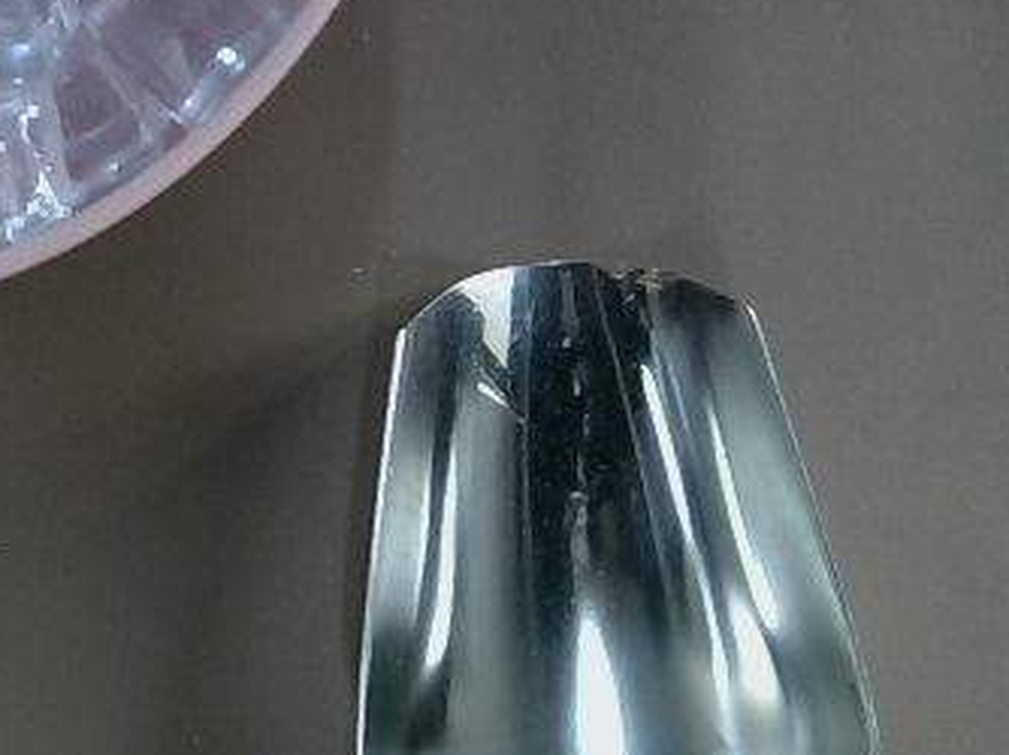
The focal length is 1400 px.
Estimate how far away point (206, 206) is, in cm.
29.2
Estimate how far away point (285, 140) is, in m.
0.290
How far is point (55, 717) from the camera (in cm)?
30.7
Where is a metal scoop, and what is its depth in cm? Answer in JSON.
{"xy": [617, 693], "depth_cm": 27.9}
